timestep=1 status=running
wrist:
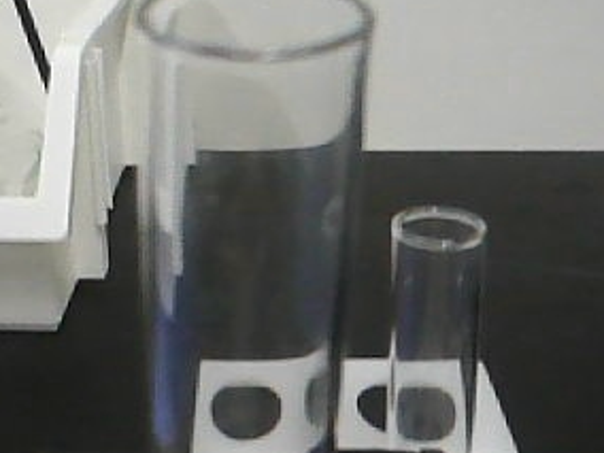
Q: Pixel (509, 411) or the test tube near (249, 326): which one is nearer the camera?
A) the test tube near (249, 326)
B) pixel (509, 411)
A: A
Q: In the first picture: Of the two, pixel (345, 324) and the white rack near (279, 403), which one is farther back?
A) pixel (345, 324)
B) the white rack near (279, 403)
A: A
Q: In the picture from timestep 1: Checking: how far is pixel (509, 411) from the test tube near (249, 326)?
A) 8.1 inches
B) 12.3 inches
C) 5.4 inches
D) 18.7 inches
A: B
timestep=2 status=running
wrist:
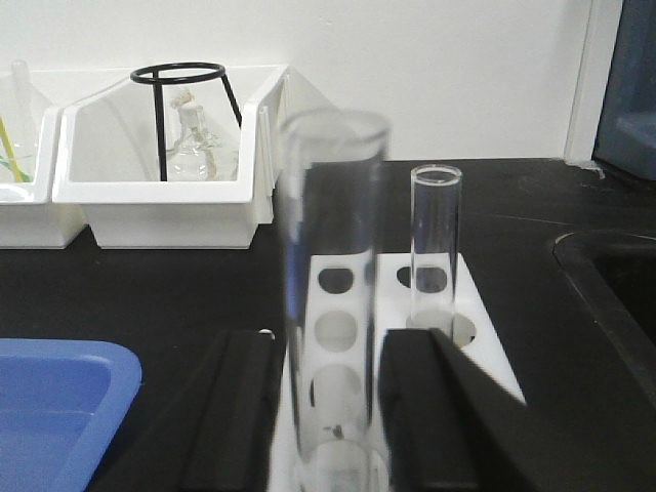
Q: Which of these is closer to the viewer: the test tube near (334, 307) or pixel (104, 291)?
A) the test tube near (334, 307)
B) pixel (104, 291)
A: A
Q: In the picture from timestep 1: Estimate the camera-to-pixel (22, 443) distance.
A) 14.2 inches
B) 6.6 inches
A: A
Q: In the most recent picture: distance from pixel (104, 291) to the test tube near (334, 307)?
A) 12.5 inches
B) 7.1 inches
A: A
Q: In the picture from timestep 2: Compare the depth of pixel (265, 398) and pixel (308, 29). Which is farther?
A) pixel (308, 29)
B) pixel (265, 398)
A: A
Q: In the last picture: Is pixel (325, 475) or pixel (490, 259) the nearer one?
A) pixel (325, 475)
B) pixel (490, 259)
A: A
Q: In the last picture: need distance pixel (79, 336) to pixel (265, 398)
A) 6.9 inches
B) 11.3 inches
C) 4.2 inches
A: B
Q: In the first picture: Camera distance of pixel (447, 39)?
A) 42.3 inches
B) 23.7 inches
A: B
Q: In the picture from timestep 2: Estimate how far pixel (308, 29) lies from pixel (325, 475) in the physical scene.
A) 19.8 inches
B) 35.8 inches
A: A
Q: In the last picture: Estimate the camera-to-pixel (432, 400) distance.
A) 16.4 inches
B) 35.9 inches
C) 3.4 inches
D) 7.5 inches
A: C
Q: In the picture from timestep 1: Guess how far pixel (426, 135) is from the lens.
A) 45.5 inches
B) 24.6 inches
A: B
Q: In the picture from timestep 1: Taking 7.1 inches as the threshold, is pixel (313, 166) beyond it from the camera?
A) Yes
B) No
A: B
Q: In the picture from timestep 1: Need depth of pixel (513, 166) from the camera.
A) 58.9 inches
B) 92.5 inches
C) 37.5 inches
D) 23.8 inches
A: D
